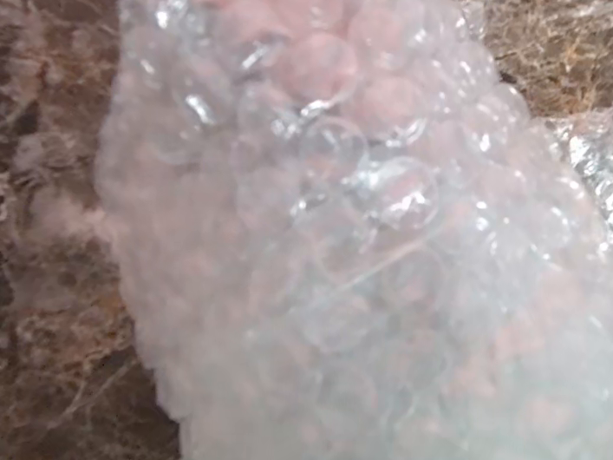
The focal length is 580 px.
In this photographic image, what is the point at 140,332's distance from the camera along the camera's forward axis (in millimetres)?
133

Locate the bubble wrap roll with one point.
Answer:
(356, 272)

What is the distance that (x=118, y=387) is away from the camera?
0.464 feet

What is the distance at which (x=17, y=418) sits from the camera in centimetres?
14.0

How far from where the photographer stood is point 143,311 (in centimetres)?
12.8

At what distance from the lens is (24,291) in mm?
141
